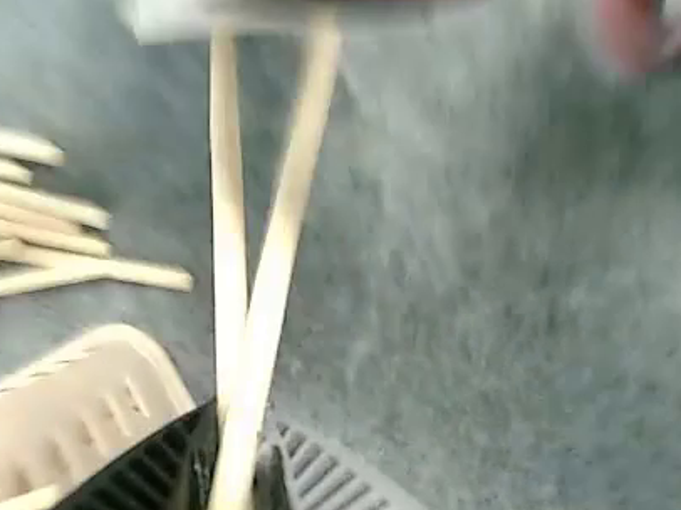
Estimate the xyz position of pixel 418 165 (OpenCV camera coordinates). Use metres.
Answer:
(0.022, -0.026, 0.224)

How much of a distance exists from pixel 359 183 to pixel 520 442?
9.3 cm

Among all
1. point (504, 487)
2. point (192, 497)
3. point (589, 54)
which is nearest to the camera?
point (192, 497)

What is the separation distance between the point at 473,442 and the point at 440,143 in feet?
0.301

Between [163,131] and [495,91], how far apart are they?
9.8cm

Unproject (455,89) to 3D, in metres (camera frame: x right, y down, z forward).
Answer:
(0.032, -0.046, 0.220)

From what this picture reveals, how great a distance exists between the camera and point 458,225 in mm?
226

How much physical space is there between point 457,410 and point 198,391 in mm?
84

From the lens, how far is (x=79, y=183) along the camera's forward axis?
0.241 metres

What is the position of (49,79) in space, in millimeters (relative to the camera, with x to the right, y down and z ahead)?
(-91, -55, 235)

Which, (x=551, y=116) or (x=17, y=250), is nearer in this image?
(x=551, y=116)

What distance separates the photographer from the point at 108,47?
0.230 metres

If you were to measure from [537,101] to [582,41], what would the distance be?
0.019 m

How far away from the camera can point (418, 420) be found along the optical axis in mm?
239

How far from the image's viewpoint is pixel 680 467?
0.228 meters

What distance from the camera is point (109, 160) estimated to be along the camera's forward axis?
238mm

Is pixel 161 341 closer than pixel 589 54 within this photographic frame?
No

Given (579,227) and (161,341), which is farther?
(161,341)

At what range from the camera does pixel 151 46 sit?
22.8 centimetres

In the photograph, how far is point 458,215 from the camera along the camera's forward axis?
22.5 cm

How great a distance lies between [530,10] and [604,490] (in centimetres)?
14.0

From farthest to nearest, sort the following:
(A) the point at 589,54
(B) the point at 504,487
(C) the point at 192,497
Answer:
1. (B) the point at 504,487
2. (A) the point at 589,54
3. (C) the point at 192,497

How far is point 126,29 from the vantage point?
0.747 ft
